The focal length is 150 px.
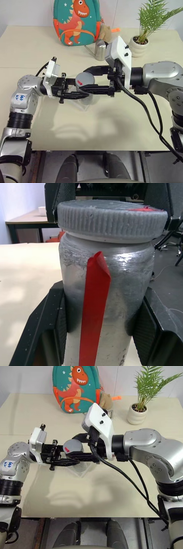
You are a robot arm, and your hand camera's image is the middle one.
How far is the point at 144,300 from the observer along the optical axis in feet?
0.239

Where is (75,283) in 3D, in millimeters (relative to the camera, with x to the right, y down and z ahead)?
(-7, 4, 64)

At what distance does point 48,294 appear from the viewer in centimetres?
7.3

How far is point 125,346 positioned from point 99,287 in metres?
0.046

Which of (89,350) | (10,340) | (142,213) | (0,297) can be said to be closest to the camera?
(142,213)

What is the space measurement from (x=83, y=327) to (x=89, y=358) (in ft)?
0.073

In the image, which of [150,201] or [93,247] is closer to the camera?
[93,247]

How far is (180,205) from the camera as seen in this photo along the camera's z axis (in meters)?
0.067

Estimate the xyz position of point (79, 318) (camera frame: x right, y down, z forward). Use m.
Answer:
(-0.006, 0.021, 0.072)

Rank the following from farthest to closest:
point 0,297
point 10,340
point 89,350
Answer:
point 0,297, point 10,340, point 89,350

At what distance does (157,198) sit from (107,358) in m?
0.089

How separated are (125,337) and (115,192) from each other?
111 millimetres

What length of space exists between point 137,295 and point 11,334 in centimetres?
27.1

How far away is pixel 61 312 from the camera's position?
0.068 meters

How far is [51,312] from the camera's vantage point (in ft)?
0.208

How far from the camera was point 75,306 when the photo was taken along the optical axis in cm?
6.9

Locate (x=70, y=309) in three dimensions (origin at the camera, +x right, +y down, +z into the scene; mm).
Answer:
(-10, 17, 73)

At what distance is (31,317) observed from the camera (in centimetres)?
6.3

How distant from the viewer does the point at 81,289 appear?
64 millimetres

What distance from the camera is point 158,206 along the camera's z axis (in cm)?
7.7

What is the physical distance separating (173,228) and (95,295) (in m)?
0.045

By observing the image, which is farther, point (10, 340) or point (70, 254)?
point (10, 340)

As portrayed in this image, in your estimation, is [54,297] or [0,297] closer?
[54,297]
